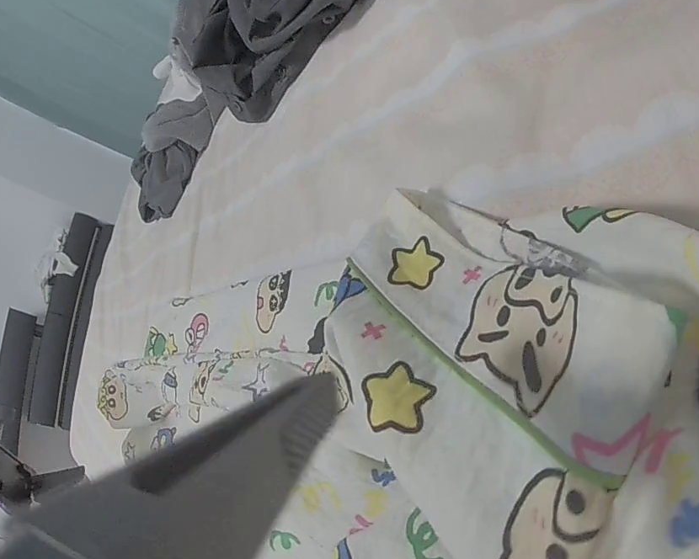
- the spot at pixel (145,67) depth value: 2011 mm
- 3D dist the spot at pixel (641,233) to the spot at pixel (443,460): 82 mm
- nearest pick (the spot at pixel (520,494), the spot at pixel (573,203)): The spot at pixel (520,494)
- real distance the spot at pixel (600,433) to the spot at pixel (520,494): 25 mm
